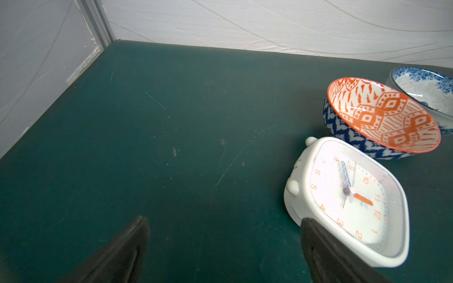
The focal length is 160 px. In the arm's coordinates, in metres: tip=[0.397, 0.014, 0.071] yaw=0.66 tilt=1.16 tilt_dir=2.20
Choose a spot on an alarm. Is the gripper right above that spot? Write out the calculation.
Alarm: at (342, 190)
Where the gripper would land: (220, 244)
Gap right in the image ≈ 0.113 m
Gap up in the image ≈ 0.036 m
Image right, in the arm's axes = (cos(yaw), sin(yaw)) = (cos(0.66), sin(0.66)) = (0.790, 0.613)
Image up, in the arm's axes = (-sin(yaw), cos(yaw)) = (-0.613, 0.790)
Move = gap right · image right + gap up · image up = 0.113 · (0.790, 0.613) + 0.036 · (-0.613, 0.790) = (0.067, 0.098) m
Goal = tip + move = (0.397, 0.014) + (0.067, 0.098) = (0.464, 0.112) m
Distance to move = √(0.067² + 0.098²) = 0.119 m
Lined up (within 0.02 m)? 0.119 ≥ 0.02, so no
